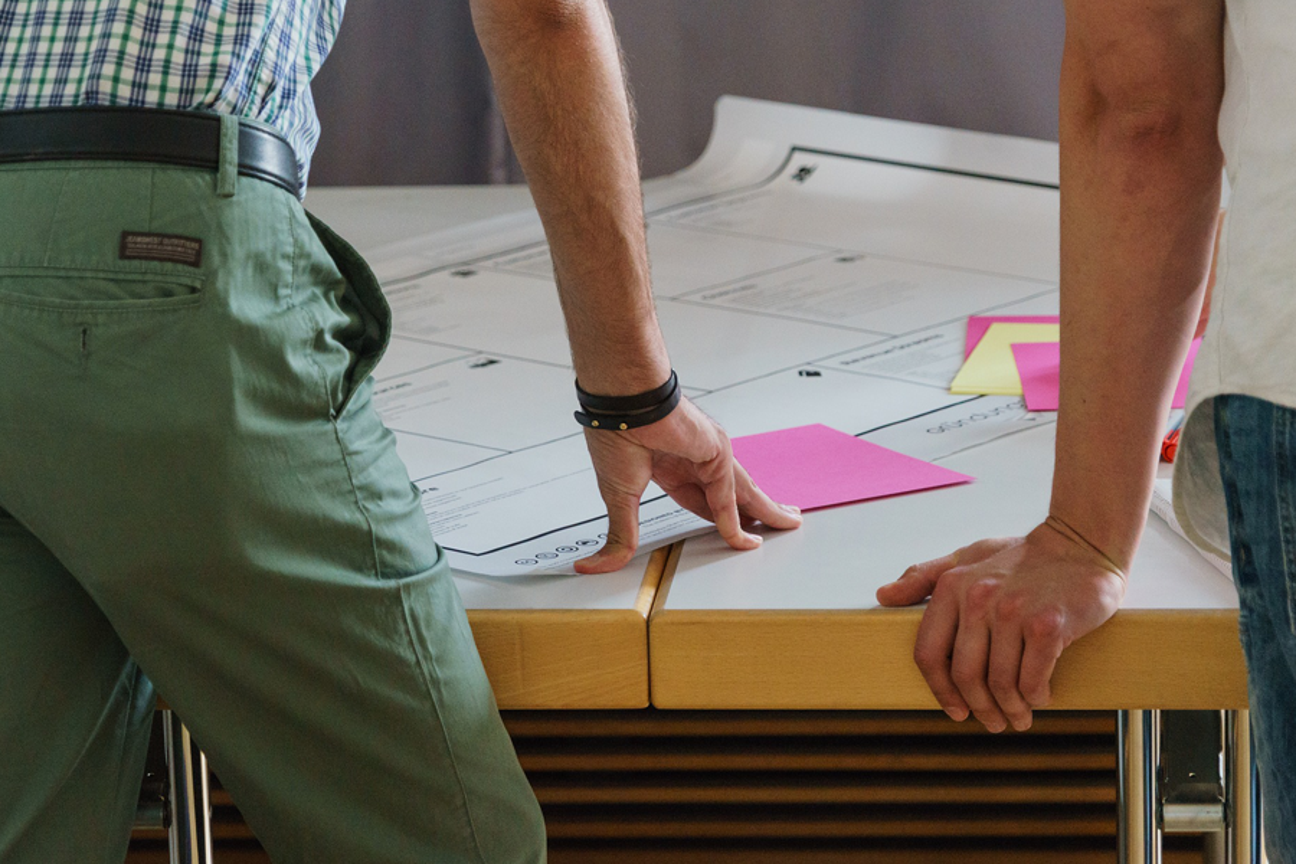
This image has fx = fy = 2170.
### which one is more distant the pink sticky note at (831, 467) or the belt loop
The pink sticky note.

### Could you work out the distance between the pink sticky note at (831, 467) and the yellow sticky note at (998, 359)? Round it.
0.3 meters.

